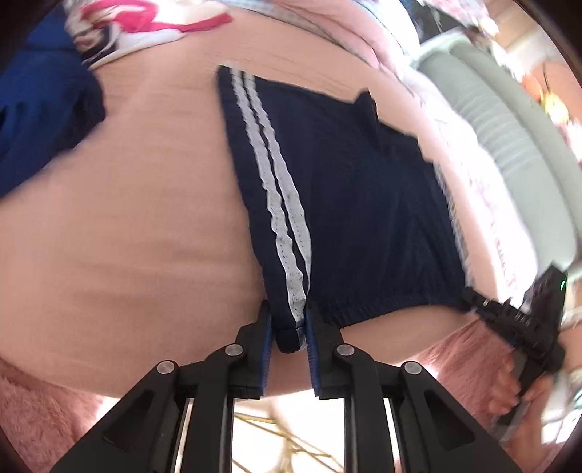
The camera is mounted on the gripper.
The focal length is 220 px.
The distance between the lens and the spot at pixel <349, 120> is 0.224 meters.
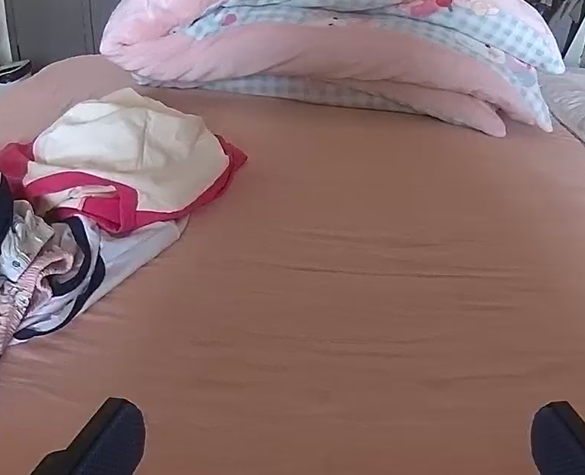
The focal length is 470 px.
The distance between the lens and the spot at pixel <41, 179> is 0.519 meters.
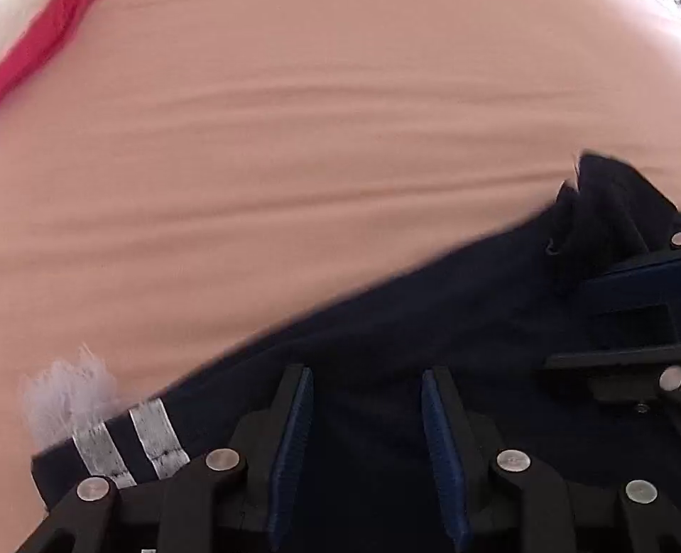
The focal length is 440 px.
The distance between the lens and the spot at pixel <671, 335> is 0.136 meters.
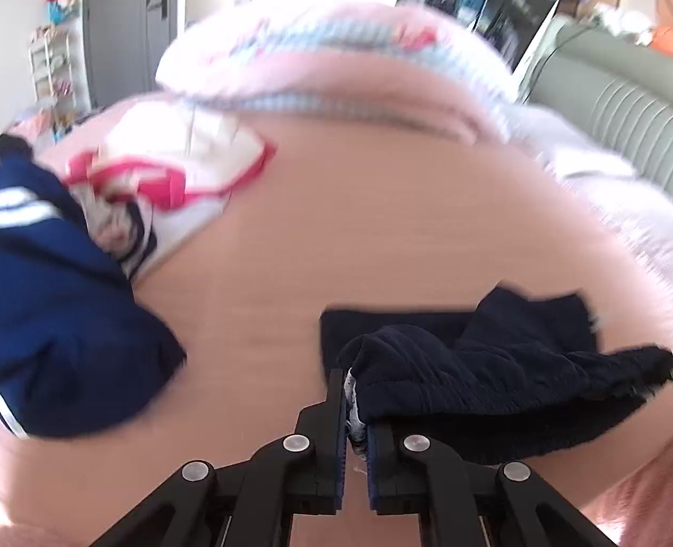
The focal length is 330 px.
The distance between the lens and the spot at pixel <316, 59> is 0.650 meters.
